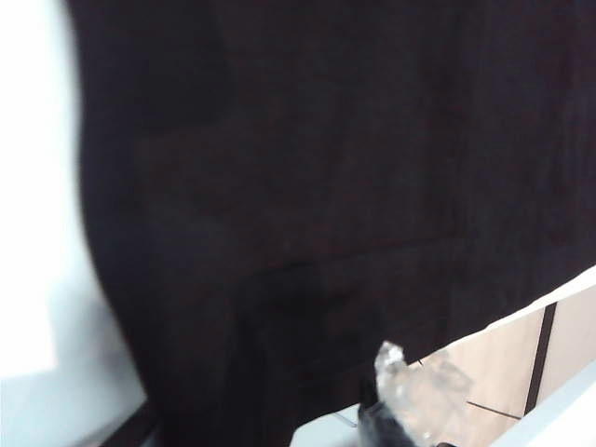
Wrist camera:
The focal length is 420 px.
What is the depth value of pixel (136, 268) in metres? No need to be exact. Digits only. 0.09
Find the depth of pixel (264, 150). Measure in metres. No need to be exact. Digits only. 0.10
the depth at pixel (49, 247) in metres? No need to be exact. Digits only. 0.08
Pixel (49, 247) is how far from pixel (153, 32) in metres? No need to be exact. Digits only. 0.05
how far is it pixel (290, 90) to pixel (34, 155)
Measure in metres. No need to be exact. Digits only. 0.06
Tell me how far into the scene pixel (290, 90) sits, measured from the camera. Measure in metres. No need to be exact. Digits only. 0.10
